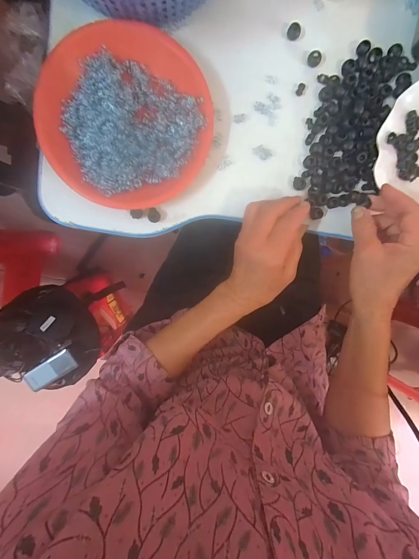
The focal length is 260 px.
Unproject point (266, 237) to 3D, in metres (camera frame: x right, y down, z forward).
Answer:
(0.063, -0.046, 0.293)

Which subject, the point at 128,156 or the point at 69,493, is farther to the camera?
the point at 128,156

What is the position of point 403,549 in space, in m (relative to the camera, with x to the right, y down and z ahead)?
(0.154, 0.214, 0.210)

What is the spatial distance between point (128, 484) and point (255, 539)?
9.6 centimetres

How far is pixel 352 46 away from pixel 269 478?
0.485 m

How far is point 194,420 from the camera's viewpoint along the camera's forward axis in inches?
10.67

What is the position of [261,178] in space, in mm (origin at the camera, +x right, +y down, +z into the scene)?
(66, -130, 341)

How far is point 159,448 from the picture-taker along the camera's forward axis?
0.750ft

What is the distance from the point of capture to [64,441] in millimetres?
245

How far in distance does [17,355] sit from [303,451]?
65.4 centimetres

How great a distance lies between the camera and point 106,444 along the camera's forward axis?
0.848 ft

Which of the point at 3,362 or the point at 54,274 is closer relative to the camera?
the point at 3,362

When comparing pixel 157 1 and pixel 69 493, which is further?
pixel 157 1

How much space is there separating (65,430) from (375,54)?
0.539 m

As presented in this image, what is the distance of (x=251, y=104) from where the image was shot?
32.5cm

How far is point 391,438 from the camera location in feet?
1.045

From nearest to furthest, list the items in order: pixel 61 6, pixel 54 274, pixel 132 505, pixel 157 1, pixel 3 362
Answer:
1. pixel 132 505
2. pixel 157 1
3. pixel 61 6
4. pixel 3 362
5. pixel 54 274

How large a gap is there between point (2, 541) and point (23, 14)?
0.501 meters

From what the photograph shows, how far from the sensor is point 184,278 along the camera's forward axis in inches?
19.69

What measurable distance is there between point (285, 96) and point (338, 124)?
0.073 meters

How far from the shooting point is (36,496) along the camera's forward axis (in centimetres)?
19.6

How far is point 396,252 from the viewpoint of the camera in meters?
0.274

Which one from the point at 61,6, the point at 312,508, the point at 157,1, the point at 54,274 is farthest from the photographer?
the point at 54,274
